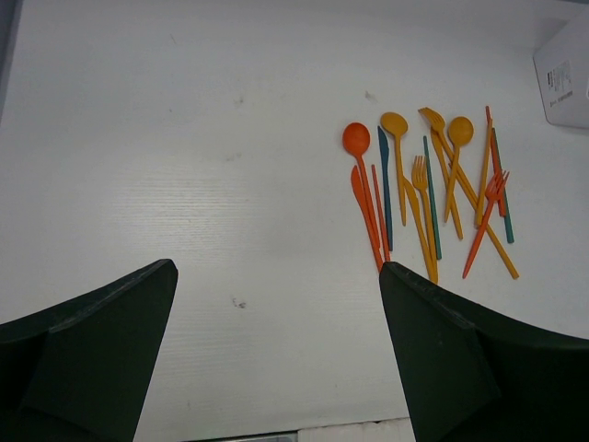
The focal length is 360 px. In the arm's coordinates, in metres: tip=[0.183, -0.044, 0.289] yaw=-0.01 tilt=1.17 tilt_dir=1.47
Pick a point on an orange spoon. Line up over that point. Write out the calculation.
Orange spoon: pixel (356, 135)
Where the gripper would land: (235, 307)
Gap right in the picture ~ 0.154 m
Gap up in the picture ~ 0.232 m
Picture right, in the arm's axes = (cos(yaw), sin(yaw)) = (cos(-0.01), sin(-0.01)) = (1.000, -0.010)
Picture up, in the arm's axes = (-sin(yaw), cos(yaw)) = (0.010, 1.000)
Move = gap right * picture right + gap up * picture up = 0.154 * (1.000, -0.010) + 0.232 * (0.010, 1.000) = (0.156, 0.230) m
Target = tip + move = (0.183, -0.044) + (0.156, 0.230) = (0.339, 0.186) m
Length of the move = sqrt(0.156**2 + 0.230**2) = 0.278 m
Lined up before the move (within 0.02 m)? 0.278 >= 0.02, so no
